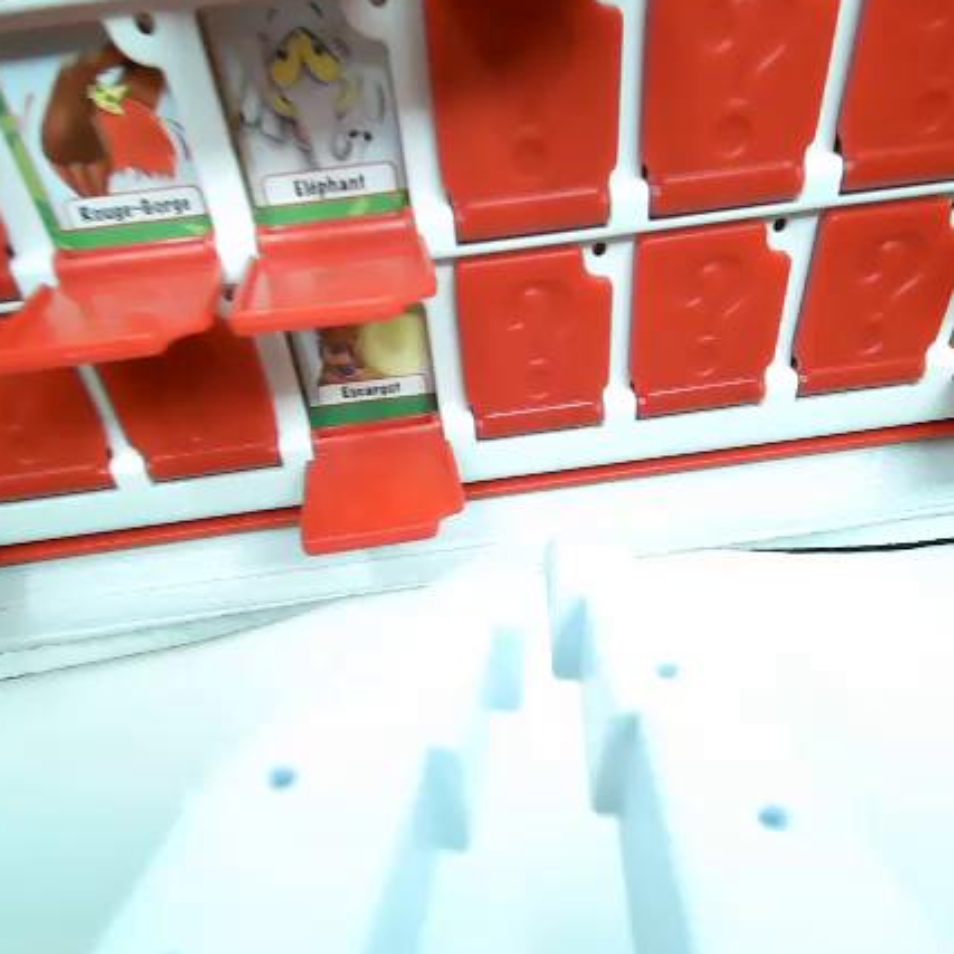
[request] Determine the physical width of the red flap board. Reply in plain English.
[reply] Just about 2.8 cm.
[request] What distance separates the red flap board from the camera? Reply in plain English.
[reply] I'd estimate 13.3 cm.
